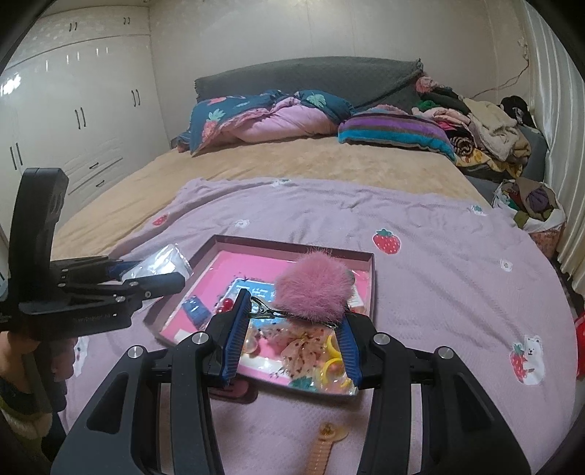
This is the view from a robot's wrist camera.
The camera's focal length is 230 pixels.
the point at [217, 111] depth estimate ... 1131 mm
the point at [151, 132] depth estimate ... 2130 mm
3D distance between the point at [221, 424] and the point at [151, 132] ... 2961 mm
